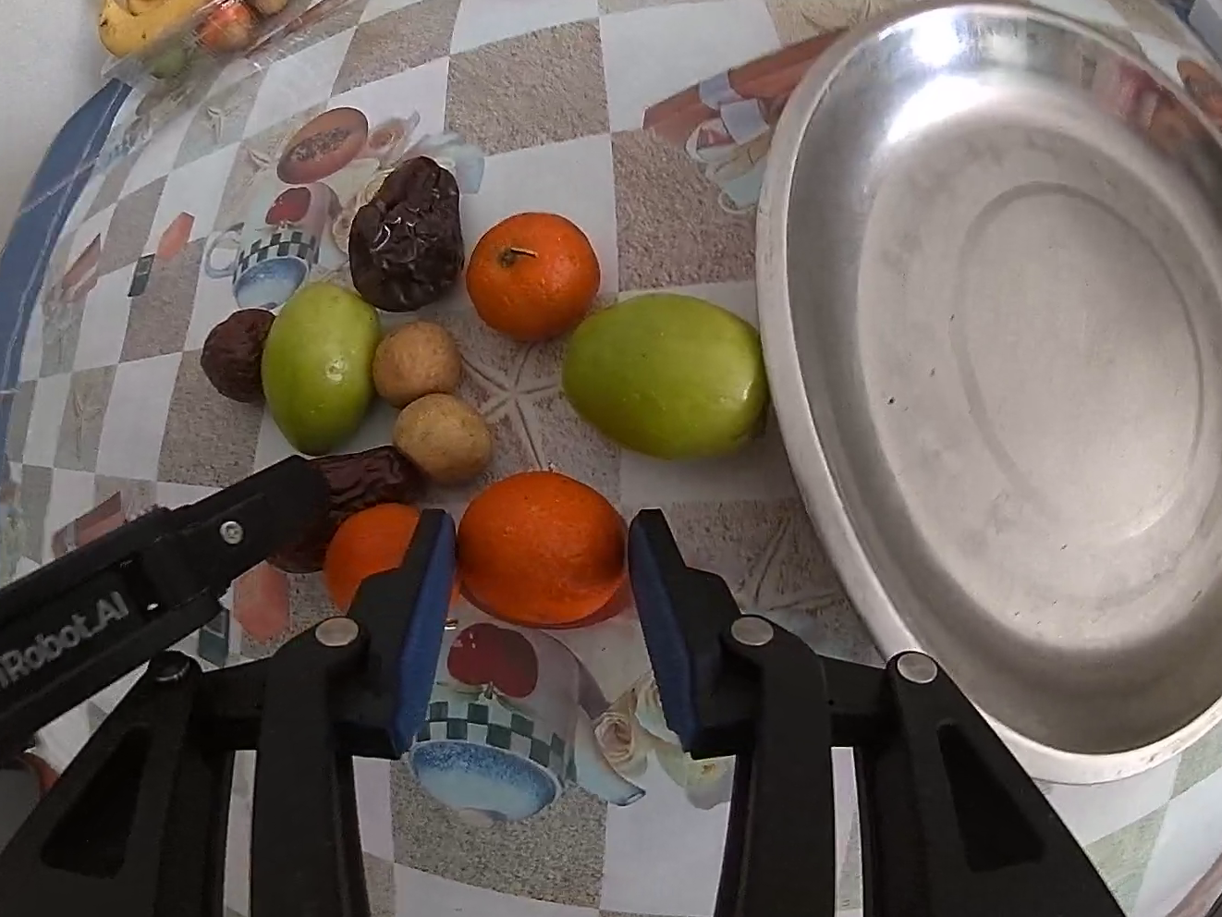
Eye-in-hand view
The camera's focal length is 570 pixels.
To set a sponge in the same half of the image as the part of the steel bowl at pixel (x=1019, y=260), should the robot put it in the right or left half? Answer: right
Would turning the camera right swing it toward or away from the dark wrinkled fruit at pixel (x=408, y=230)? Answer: away from
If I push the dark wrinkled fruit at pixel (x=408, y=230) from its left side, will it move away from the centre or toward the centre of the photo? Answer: toward the centre
